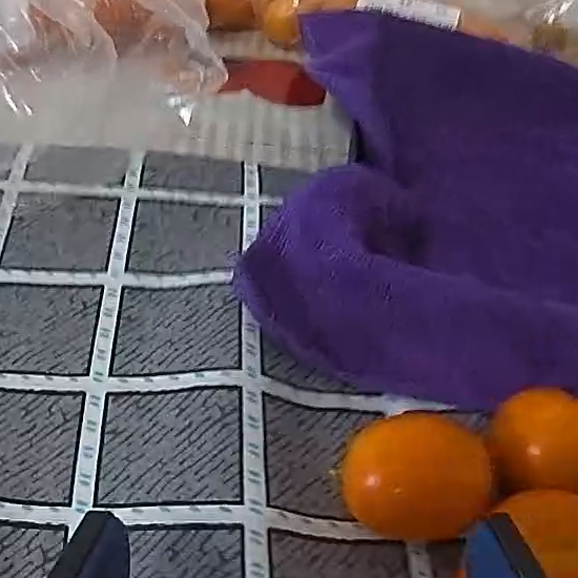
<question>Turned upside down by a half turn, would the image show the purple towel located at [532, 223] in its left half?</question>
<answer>yes</answer>
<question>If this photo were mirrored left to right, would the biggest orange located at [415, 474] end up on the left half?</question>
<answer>yes</answer>
